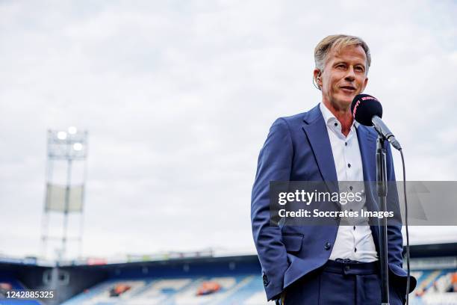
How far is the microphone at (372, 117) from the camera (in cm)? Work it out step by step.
Edge pixels: (350, 109), (400, 144)
True size parallel to the image plane ≈ 25.2 cm
Size in the image = √((400 - 350)² + (144 - 109)²) = 61 px
Focal length ≈ 500 px
Depth = focal length × true size / size in the image = 500 × 25.2 / 61 = 206.6 cm
